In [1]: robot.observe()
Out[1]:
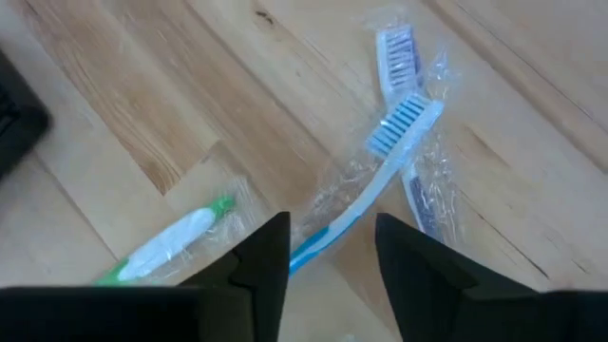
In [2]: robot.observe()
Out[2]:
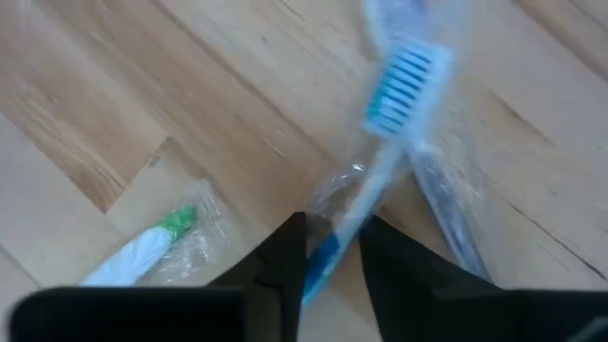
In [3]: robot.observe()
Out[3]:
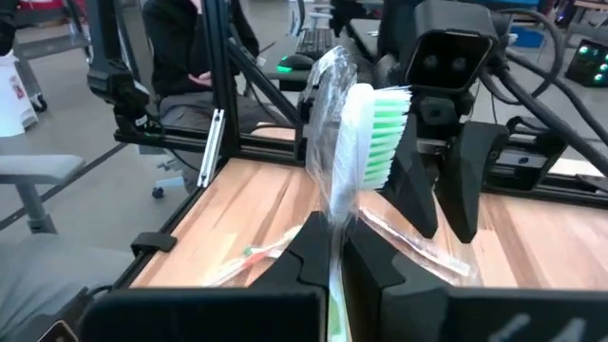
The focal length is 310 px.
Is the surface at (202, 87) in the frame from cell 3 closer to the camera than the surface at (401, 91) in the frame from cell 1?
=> no
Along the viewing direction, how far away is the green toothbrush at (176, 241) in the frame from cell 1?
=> 0.156 meters
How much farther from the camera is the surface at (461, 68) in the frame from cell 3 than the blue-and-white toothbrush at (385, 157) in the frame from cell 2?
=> 0.097 meters
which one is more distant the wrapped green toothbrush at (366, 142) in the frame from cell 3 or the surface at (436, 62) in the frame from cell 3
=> the surface at (436, 62) in the frame from cell 3
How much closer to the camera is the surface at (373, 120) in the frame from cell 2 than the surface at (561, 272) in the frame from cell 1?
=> 0.021 meters
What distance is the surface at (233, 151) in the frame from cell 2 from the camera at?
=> 0.113 meters
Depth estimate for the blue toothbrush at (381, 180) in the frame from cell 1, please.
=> 0.139 meters
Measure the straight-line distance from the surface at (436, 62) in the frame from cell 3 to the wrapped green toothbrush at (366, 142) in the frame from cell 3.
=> 0.143 meters
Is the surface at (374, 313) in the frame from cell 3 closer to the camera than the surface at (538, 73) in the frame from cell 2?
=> yes
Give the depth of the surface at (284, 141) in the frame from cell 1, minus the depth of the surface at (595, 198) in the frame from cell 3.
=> -0.396 meters
